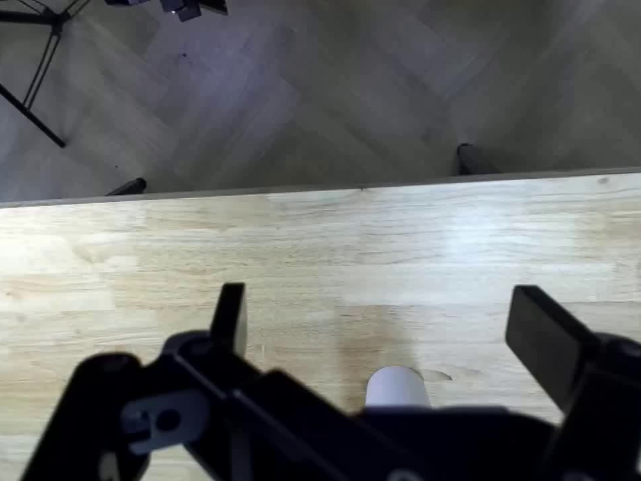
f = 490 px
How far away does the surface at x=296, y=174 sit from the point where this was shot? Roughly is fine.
54 in
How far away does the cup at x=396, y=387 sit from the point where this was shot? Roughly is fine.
22 in
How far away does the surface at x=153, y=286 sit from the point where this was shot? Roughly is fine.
23 in
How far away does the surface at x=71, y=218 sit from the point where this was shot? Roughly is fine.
22 in
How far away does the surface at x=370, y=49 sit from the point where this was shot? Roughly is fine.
49 in
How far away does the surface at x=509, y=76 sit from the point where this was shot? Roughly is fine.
49 in
